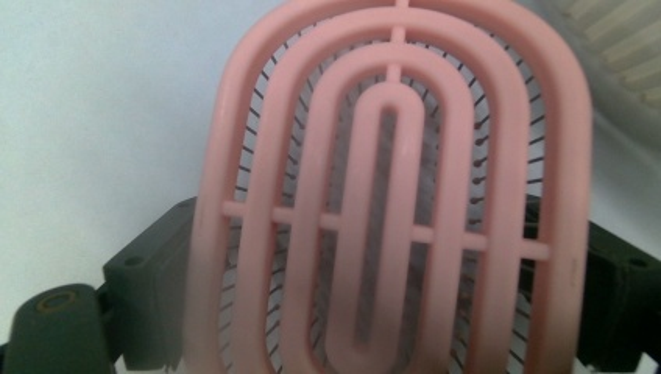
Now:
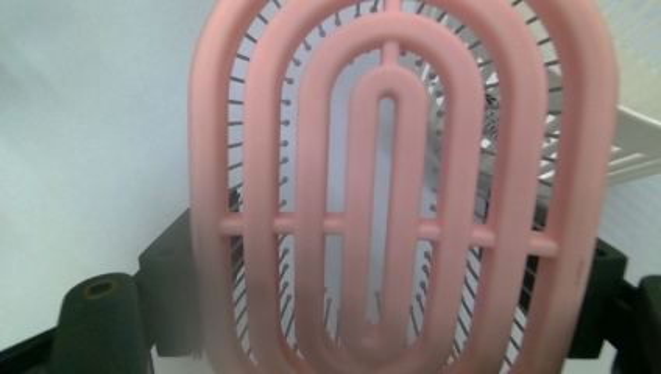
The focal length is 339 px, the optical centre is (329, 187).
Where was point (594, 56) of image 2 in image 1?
moved
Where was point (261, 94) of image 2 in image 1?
moved
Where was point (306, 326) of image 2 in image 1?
moved
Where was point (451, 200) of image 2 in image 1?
moved
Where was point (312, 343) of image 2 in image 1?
moved
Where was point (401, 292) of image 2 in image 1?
moved
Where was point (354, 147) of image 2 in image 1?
moved
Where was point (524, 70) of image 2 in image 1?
moved
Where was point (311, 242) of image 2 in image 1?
moved
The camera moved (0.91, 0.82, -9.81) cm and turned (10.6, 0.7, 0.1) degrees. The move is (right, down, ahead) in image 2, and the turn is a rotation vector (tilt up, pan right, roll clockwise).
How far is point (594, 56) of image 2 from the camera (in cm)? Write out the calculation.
Same point in image 1: it moved, so can't triangulate
Depth by eye ≈ 5.9 cm
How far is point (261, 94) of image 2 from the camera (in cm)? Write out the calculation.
Same point in image 1: it moved, so can't triangulate
Depth by eye ≈ 6.0 cm
